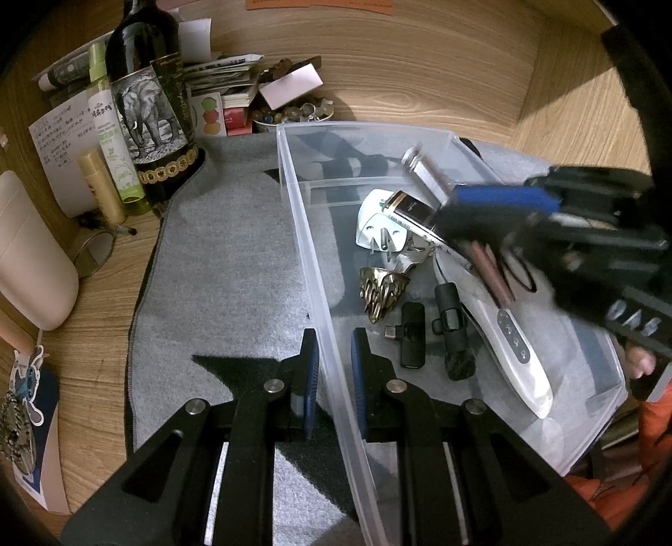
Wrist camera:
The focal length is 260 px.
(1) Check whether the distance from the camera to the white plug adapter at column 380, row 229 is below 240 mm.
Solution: Yes.
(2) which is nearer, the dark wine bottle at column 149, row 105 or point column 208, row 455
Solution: Point column 208, row 455 is nearer the lens.
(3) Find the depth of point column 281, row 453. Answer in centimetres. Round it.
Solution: Close to 11 cm.
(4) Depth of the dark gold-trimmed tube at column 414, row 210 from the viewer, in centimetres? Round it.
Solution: Close to 16 cm.
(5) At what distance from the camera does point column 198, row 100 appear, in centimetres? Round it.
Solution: It's 21 cm away.
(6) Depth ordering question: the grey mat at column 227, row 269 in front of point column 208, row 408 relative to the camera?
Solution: No.
